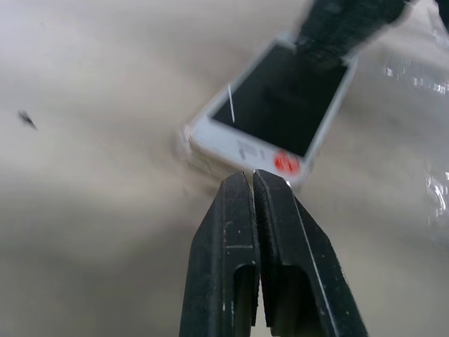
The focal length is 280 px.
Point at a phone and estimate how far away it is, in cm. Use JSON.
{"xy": [247, 133], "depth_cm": 13.1}
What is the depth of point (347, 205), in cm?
12.7
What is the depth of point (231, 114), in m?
0.136
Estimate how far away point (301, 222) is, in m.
0.067
